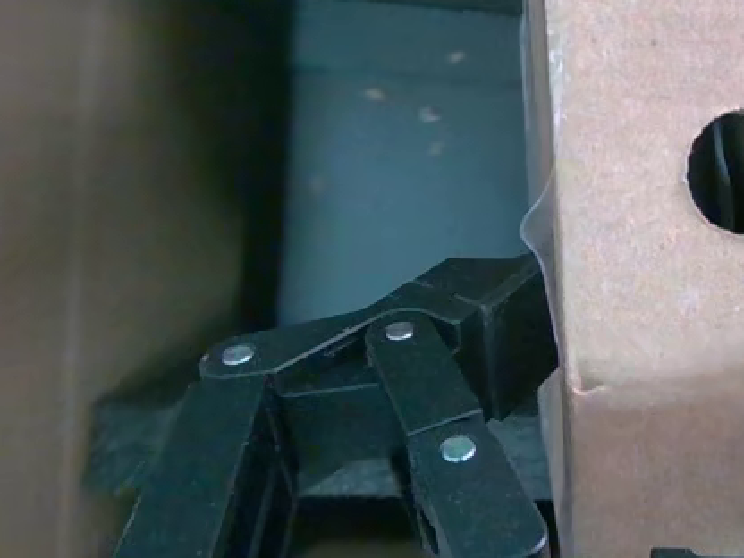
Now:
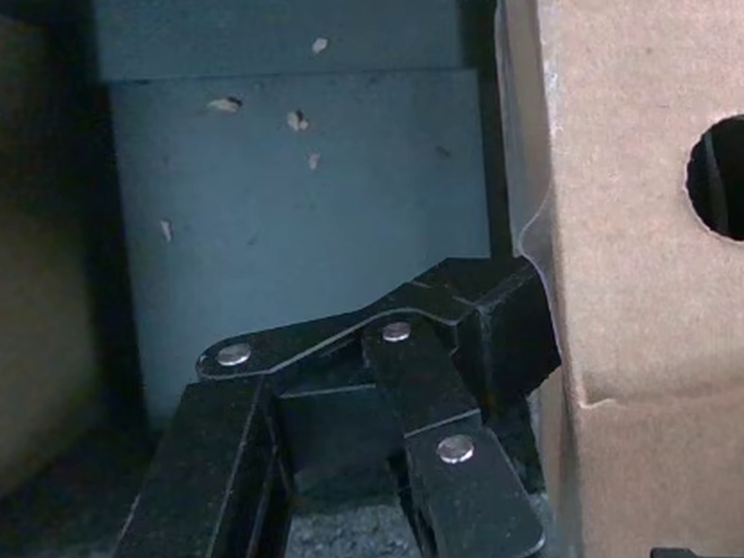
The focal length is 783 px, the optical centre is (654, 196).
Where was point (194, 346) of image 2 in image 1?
[321, 283]
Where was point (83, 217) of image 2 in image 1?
[255, 169]
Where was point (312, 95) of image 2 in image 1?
[443, 96]
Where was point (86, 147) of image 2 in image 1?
[268, 115]
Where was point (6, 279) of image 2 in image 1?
[198, 206]
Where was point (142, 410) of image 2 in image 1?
hidden
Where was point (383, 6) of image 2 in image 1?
[510, 32]
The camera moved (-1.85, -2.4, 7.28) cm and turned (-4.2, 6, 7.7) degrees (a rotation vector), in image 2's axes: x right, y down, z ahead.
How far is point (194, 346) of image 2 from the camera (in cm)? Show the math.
Match in image 1: (321, 283)
Lens distortion: small
With the camera's turn undone = (321, 283) rotated by (4.2, -6, -7.7) degrees = (234, 280)
Disparity in y = 280 - 346 = -66 px
Pixels from centre = 280 - 196 = 84 px
Depth = (focal length * move down - pixels from centre * move ahead) / disparity = (783 * (-2.4) - 84 * 7.28) / (-66) = (-1879.2 - 611.52) / (-66) = -2490.72 / (-66) = 37.7 cm
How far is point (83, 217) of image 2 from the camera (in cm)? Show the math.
Match in image 1: (255, 169)
Lens distortion: too large to triangulate
Depth ≈ 37.7 cm
